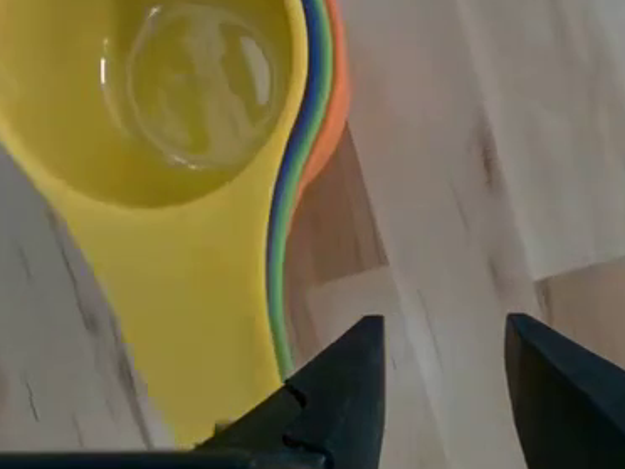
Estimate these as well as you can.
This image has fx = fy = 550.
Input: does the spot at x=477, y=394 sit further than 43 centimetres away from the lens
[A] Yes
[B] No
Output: [B] No
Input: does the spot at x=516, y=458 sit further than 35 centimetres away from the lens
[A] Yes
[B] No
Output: [B] No
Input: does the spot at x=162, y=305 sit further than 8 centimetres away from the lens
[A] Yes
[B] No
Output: [A] Yes
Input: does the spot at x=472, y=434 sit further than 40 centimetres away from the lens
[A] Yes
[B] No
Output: [B] No
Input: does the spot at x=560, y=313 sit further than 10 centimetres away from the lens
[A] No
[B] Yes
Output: [B] Yes
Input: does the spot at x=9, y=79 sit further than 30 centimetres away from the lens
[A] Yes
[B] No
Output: [B] No
